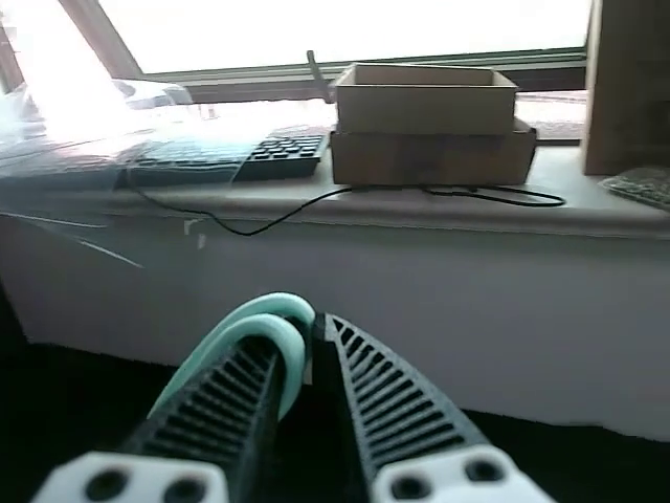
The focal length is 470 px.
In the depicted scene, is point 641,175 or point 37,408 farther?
point 37,408

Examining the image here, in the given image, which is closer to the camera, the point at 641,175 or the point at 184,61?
the point at 641,175

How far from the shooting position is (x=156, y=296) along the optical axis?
0.602 metres

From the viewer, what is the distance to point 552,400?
0.512 meters

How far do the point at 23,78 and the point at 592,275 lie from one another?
81.7 cm

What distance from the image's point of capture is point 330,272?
503 mm

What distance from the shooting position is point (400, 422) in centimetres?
9.0

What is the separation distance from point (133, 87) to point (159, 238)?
234mm

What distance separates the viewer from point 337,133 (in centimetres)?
41.2

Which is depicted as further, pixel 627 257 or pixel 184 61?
pixel 184 61

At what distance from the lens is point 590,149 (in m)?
0.425

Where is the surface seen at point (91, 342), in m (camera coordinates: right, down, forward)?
(-0.371, 0.131, 0.687)

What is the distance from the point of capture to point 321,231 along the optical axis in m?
0.478

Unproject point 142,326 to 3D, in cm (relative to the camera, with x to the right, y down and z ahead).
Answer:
(-27.6, 10.1, 63.8)

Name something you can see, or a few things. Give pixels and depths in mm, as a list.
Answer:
- dark keyboard (236,155): 495 mm

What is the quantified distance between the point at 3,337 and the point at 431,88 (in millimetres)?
740

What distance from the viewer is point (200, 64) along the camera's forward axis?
82.2cm

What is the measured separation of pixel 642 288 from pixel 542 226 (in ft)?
0.360
